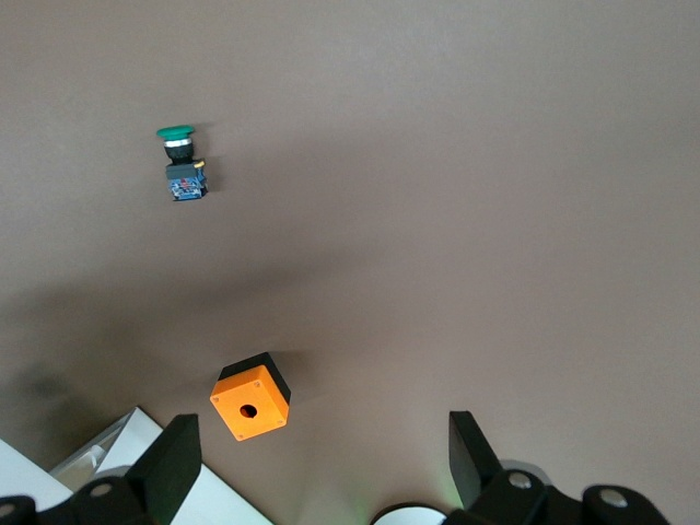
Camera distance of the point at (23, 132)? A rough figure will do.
19 in
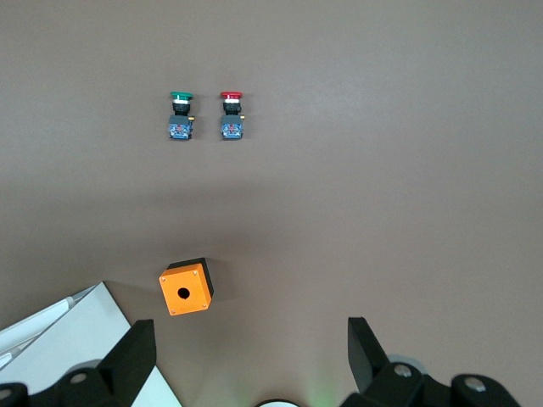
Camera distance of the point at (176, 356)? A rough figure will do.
27 in
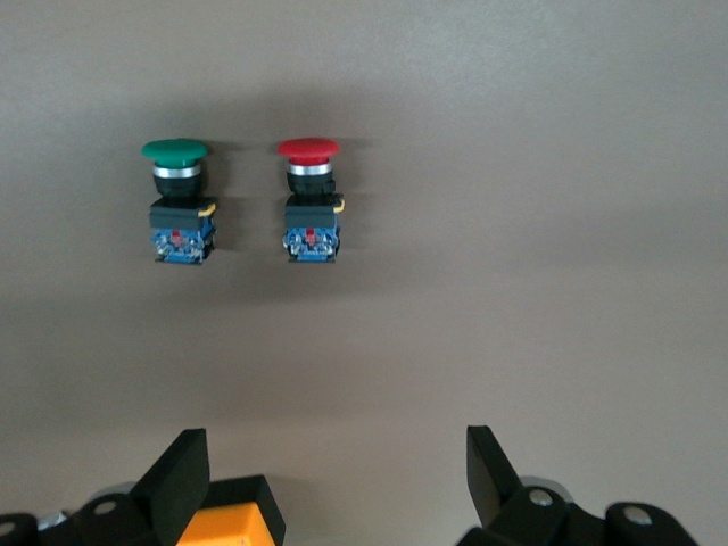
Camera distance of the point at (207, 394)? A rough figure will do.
15 in
